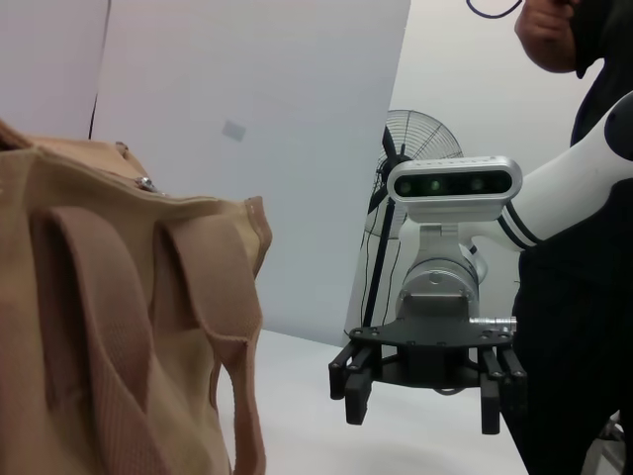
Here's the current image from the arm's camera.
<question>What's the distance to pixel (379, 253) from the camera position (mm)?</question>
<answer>Maybe 2601 mm.</answer>
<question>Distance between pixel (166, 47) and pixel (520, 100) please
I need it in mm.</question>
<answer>roughly 1928 mm</answer>
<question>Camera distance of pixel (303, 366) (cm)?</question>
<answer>Somewhere near 73.6 cm.</answer>
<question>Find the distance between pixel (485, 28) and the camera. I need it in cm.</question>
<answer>Its depth is about 237.8 cm.</answer>
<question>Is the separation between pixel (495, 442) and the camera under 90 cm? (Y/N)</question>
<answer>Y</answer>
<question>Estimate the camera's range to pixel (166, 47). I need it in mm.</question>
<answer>Looks like 824 mm.</answer>
